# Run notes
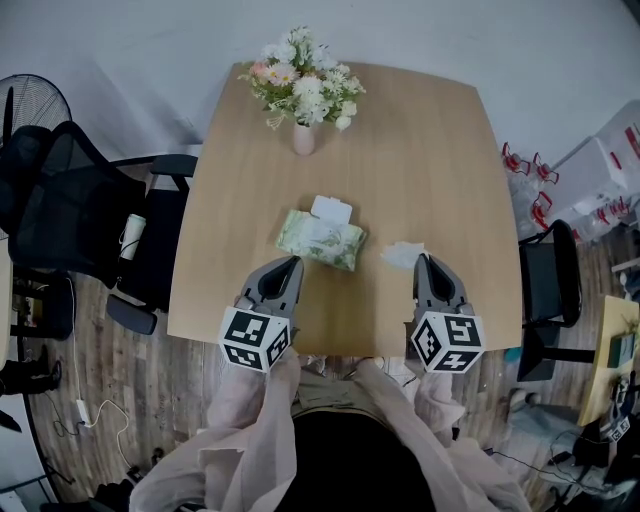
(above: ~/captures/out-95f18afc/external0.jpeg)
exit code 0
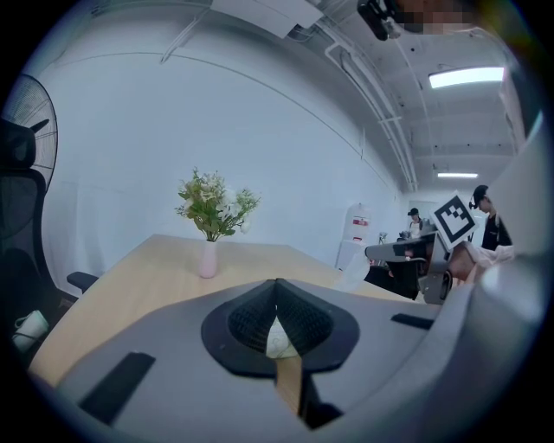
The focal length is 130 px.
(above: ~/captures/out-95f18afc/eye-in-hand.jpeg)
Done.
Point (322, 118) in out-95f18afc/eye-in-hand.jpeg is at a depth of 1.224 m.
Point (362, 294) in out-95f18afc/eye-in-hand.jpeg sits 0.411 m from the camera.
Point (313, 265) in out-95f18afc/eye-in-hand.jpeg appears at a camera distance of 0.711 m.
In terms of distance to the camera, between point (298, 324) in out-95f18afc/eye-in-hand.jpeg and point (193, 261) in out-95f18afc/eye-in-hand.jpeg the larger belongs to point (193, 261) in out-95f18afc/eye-in-hand.jpeg.
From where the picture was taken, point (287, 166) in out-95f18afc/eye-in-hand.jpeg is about 1.047 m away.
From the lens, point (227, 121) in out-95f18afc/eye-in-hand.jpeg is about 0.761 m away.
